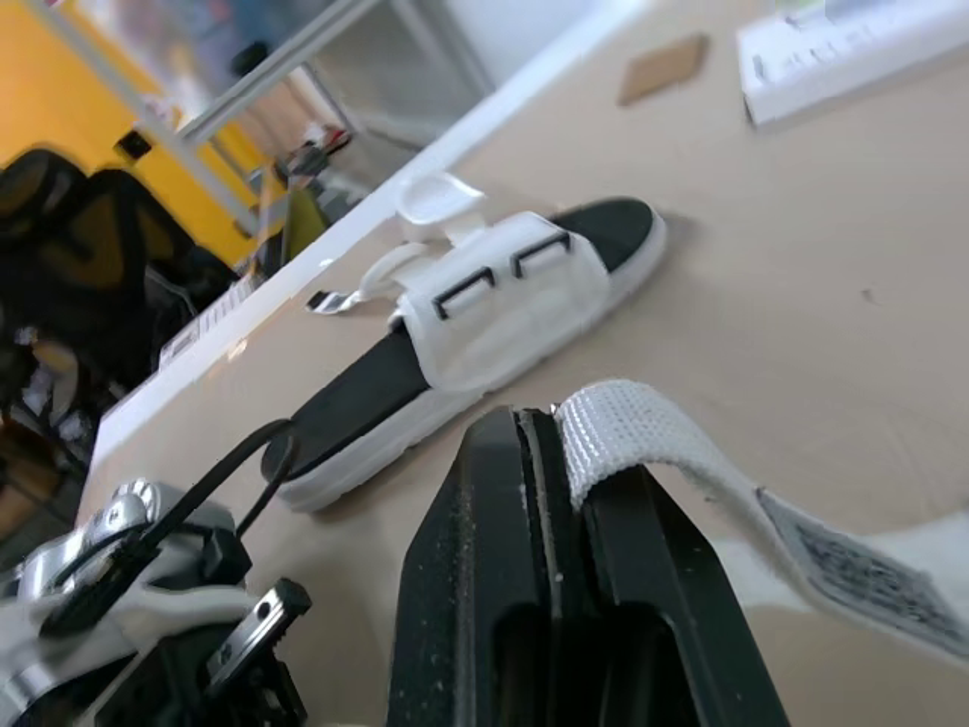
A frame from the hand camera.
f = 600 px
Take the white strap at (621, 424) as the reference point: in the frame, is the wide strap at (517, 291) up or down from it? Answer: Up.
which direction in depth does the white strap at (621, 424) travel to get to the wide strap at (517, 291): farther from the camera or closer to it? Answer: Farther.
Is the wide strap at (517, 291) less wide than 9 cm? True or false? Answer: True.
